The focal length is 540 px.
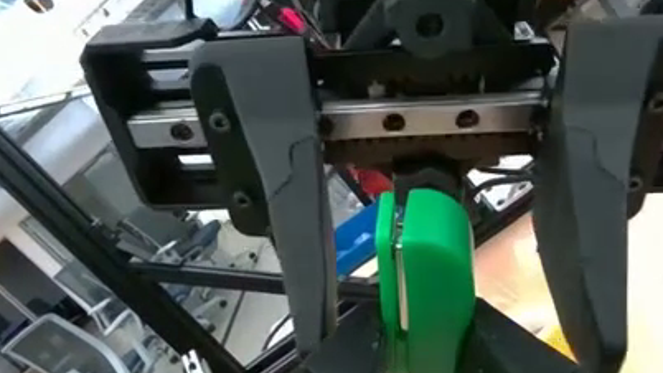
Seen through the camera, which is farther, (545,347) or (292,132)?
(292,132)

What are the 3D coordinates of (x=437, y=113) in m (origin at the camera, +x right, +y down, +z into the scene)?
(0.029, -0.020, 0.144)

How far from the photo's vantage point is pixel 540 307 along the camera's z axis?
0.41m

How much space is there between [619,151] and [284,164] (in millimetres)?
70

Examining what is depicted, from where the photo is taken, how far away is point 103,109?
0.15 m

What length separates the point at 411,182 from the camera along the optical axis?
16.0cm

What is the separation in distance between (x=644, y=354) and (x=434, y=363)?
1.059 ft

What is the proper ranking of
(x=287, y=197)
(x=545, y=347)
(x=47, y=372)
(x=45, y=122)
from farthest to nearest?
(x=45, y=122) > (x=47, y=372) > (x=287, y=197) > (x=545, y=347)

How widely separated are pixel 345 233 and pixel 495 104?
2324 mm

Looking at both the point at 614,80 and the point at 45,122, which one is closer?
the point at 614,80

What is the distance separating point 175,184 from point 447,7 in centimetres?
9.8

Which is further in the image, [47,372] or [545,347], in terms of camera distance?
[47,372]

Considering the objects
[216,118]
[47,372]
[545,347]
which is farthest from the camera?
[47,372]

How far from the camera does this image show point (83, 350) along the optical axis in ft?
10.31

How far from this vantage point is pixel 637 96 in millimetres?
112

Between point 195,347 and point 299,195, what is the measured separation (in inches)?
23.43

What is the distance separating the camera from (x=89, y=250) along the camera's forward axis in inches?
24.06

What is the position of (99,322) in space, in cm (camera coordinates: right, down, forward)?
(-158.7, 94.0, 368.0)

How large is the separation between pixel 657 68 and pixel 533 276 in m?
0.41

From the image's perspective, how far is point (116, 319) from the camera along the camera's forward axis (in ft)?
11.95

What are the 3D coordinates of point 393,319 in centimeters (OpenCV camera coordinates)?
(1.0, 2.2, 8.6)

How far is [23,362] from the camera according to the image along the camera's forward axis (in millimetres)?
3129

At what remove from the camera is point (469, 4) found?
0.13 metres
